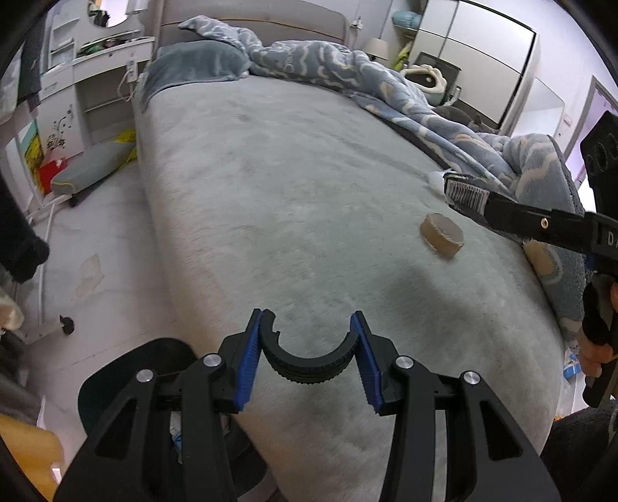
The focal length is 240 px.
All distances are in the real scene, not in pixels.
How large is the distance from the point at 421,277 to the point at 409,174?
0.215 meters

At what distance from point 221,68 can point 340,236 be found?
34.34 inches

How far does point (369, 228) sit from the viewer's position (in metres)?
0.222

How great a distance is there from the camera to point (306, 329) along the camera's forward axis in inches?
5.86

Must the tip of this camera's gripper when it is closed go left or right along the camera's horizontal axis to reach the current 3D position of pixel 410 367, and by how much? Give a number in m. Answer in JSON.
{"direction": "right", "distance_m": 0.037}

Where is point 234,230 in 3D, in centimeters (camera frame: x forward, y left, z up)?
(19.7, 6.3, 2.2)

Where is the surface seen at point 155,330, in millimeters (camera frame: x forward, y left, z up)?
(503, 394, -194)

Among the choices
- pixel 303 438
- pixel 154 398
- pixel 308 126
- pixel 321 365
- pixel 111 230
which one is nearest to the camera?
pixel 154 398

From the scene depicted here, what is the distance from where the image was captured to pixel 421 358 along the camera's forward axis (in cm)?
14.2

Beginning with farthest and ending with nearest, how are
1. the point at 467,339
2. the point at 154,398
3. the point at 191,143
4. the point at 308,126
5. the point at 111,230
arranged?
the point at 111,230 > the point at 308,126 > the point at 191,143 > the point at 467,339 > the point at 154,398

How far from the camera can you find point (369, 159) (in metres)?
0.338

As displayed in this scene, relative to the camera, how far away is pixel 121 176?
844 mm

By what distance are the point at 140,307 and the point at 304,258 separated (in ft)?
1.938

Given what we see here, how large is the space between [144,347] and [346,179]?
1.092ft

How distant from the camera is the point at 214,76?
0.621 m

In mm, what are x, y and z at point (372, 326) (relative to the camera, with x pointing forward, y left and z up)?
(154, -45, -49)

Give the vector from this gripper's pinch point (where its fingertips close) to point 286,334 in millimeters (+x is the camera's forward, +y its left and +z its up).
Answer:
(16, 13, -16)

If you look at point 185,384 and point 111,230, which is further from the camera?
point 111,230

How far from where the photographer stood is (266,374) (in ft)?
0.444

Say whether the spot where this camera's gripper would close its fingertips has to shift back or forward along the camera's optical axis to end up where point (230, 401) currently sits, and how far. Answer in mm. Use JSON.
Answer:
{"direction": "back", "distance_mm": 68}

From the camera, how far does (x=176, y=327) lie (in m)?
0.527

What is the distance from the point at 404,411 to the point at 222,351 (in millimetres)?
71

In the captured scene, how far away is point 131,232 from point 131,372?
650 millimetres

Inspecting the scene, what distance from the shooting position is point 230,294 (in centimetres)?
16.6

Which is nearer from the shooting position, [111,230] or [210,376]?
[210,376]

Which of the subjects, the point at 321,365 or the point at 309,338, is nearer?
the point at 321,365

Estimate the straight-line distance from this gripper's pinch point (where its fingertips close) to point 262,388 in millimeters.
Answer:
57
